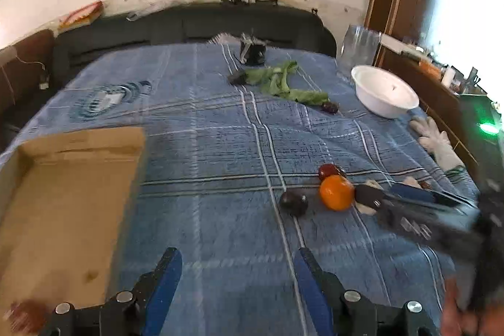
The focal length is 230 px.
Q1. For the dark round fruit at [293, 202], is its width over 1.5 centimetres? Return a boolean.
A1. True

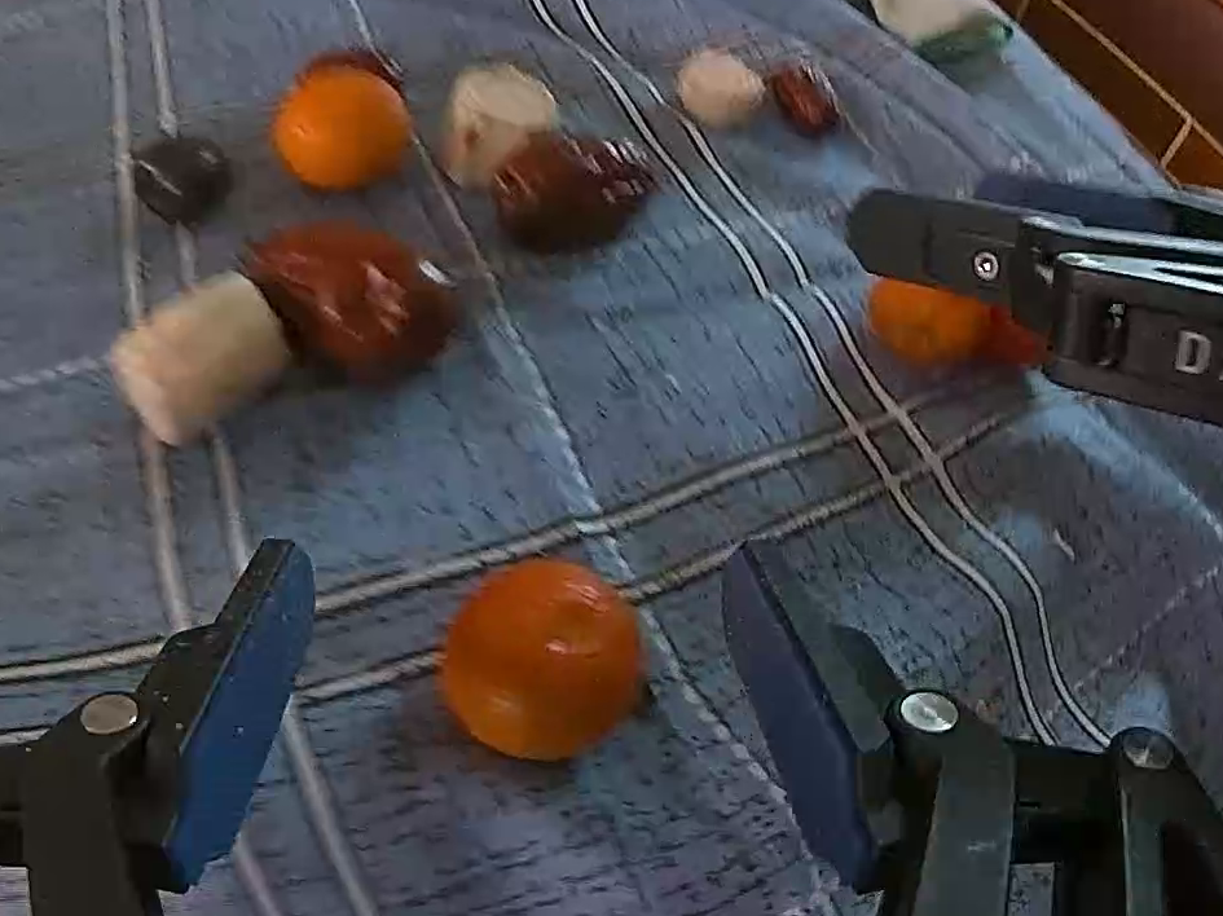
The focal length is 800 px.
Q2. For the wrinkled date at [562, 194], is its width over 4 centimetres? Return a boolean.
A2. False

